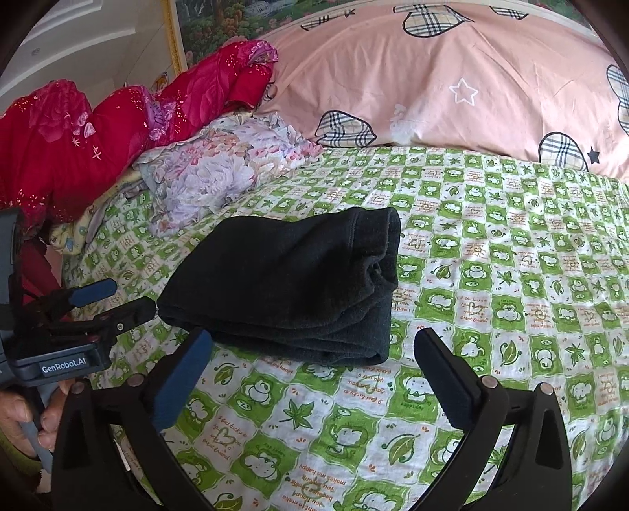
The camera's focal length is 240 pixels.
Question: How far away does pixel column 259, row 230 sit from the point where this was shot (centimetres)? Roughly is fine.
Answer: approximately 26 centimetres

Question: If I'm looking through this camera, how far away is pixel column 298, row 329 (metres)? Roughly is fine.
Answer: approximately 0.17 metres

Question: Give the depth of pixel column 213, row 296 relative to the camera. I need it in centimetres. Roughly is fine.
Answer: approximately 20 centimetres

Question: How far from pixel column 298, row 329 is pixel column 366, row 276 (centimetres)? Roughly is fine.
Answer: approximately 6 centimetres

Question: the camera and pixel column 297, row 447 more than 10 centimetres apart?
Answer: yes

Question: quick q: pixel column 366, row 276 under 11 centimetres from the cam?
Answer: no

